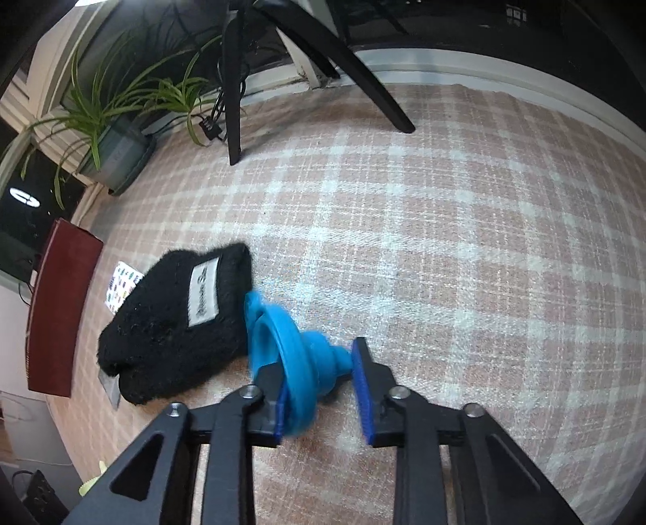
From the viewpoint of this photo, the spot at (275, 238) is 174 mm away.
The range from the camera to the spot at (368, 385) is 83 mm.
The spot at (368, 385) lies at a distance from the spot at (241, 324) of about 82 mm.
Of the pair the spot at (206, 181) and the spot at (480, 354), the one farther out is the spot at (206, 181).
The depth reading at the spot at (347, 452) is 111 mm.
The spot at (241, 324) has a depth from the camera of 135 mm.
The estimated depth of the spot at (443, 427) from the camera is 61 mm.
